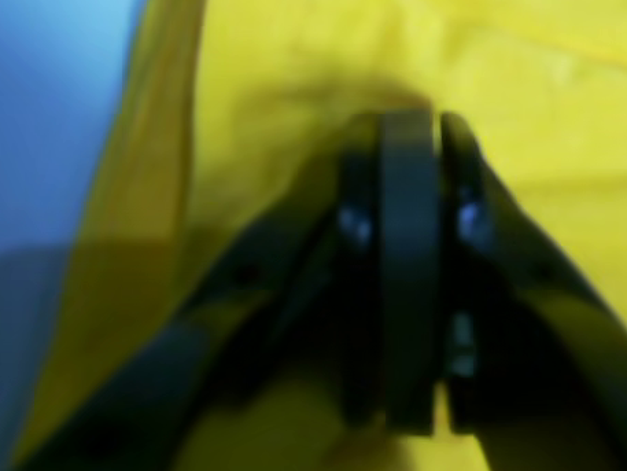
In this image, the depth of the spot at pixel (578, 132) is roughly 13.4 cm.
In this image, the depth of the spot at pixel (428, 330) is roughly 9.5 cm.
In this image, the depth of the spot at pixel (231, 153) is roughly 12.6 cm.
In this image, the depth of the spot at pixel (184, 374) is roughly 7.4 cm.
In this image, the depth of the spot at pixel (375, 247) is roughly 9.5 cm.
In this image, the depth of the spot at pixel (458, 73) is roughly 13.1 cm.
